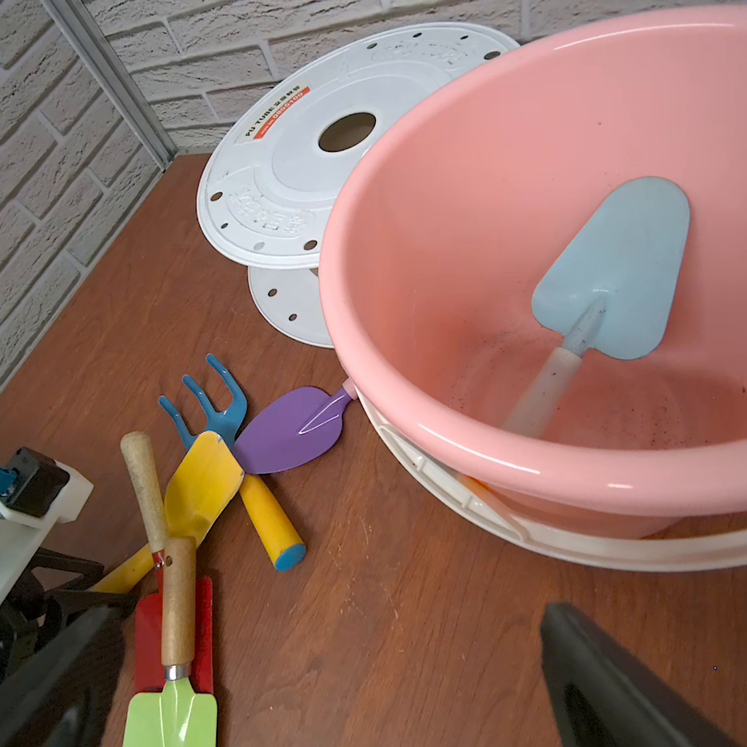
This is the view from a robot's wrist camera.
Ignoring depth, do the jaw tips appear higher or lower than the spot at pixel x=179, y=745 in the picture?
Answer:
higher
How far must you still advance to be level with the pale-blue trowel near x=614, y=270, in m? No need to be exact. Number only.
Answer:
0.19
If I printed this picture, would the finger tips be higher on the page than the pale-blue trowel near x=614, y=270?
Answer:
no
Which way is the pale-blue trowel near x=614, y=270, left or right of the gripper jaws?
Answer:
right
